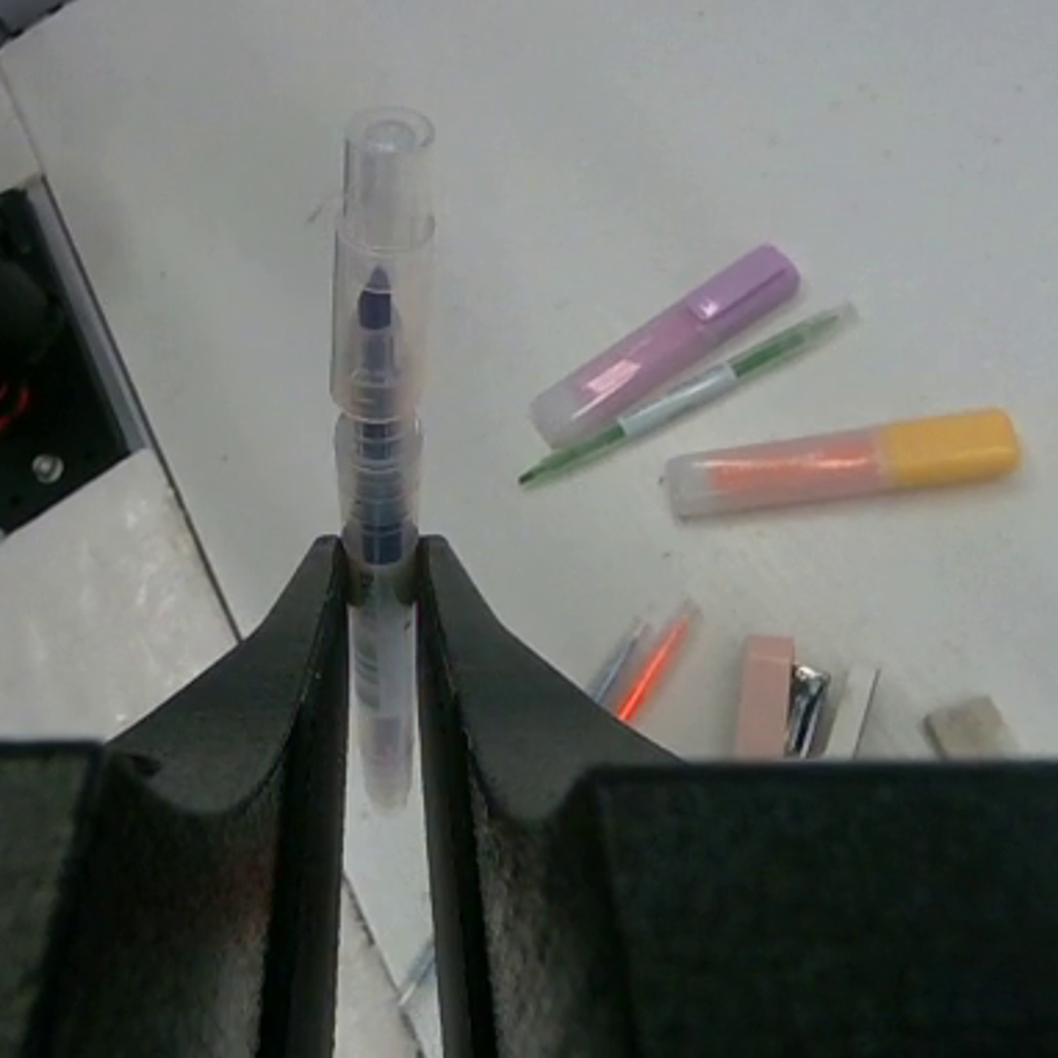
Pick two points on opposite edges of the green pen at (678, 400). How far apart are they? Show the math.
Real span ≈ 14.7 cm
Edges: (518, 481), (855, 312)
Span in the image = √((855 − 518)² + (481 − 312)²) = 377 px
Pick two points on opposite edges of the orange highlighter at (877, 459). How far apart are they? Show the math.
Real span ≈ 11.8 cm
Edges: (667, 489), (1015, 440)
Span in the image = √((1015 − 667)² + (489 − 440)²) = 351 px
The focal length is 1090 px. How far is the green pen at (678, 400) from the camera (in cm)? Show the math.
Distance = focal length × real span ÷ span in the image = 1090 × 14.7 ÷ 377 = 42.5 cm
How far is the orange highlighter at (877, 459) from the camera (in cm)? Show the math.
Distance = focal length × real span ÷ span in the image = 1090 × 11.8 ÷ 351 = 36.6 cm
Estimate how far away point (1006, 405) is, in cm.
38.9
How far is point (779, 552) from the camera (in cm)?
39.1
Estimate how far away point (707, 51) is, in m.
0.50
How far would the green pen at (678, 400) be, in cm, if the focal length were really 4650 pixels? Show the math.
Distance = focal length × real span ÷ span in the image = 4650 × 14.7 ÷ 377 = 181.3 cm
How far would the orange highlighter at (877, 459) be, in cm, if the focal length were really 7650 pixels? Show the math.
Distance = focal length × real span ÷ span in the image = 7650 × 11.8 ÷ 351 = 257.2 cm
